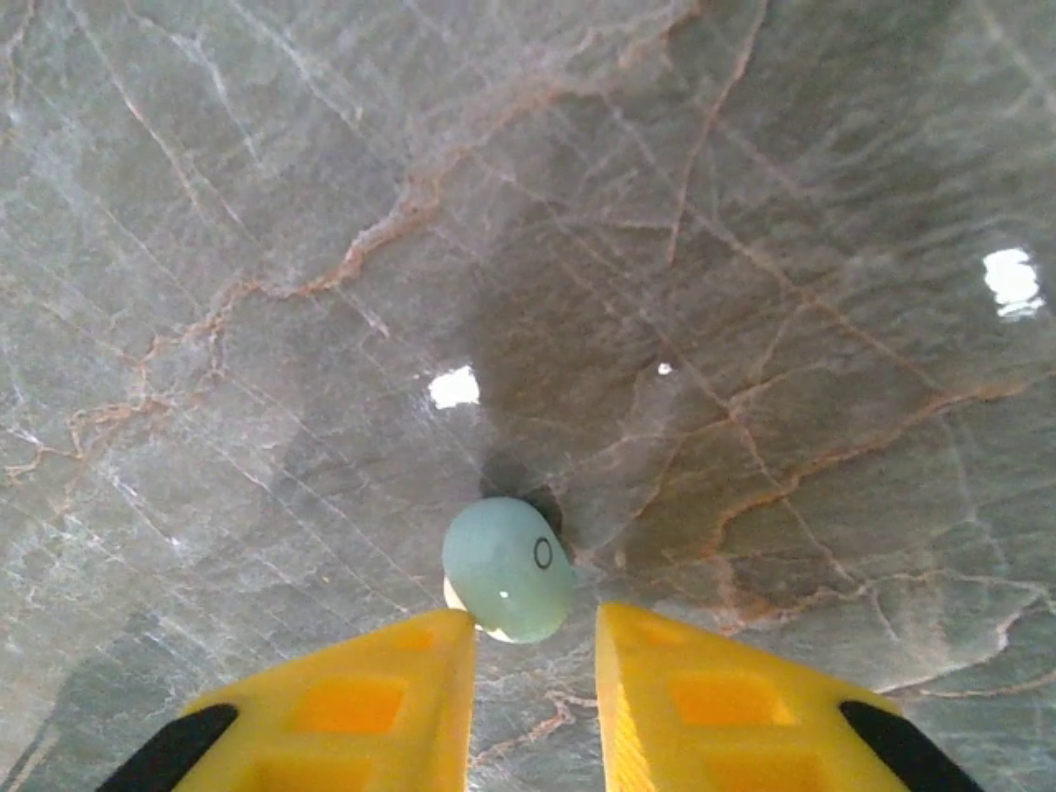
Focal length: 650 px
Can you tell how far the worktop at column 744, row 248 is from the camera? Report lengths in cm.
6.2 cm.
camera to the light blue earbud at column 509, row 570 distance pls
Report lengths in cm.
Estimated at 8.5 cm.
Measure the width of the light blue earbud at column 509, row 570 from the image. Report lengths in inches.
About 0.7 in across.
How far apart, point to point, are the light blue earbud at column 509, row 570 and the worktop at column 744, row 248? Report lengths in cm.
Roughly 5.0 cm in a straight line.
